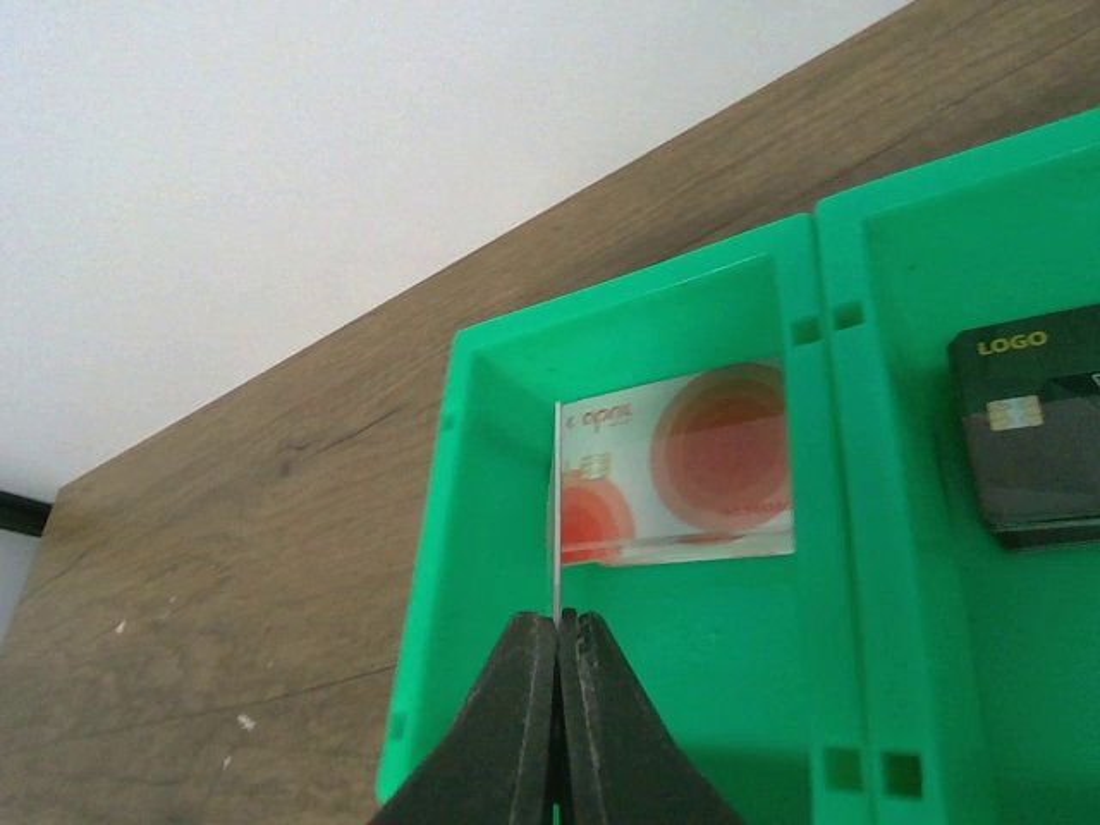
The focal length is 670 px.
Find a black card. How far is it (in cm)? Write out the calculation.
Pixel: (1032, 432)
Edges: (1021, 318), (1063, 543)
Span in the image = √((1063 - 1021)² + (543 - 318)²) = 229 px
True span ≈ 6.0 cm
Distance = focal length · true span / span in the image = 670 · 6.0 / 229 = 17.6 cm
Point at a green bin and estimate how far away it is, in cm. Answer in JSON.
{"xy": [421, 586], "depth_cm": 19.2}
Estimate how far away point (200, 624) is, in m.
0.400
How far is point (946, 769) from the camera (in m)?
0.111
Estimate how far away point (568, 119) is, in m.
0.316
